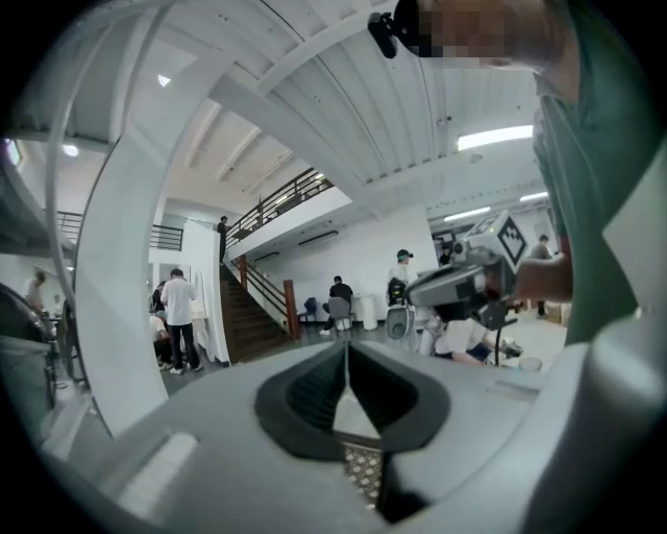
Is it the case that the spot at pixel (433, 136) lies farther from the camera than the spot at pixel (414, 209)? no
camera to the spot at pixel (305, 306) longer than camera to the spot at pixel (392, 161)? yes
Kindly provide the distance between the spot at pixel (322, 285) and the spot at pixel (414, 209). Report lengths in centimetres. 308 cm
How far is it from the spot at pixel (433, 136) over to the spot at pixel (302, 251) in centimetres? 411 cm
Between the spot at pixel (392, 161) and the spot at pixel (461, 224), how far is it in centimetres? 369 cm
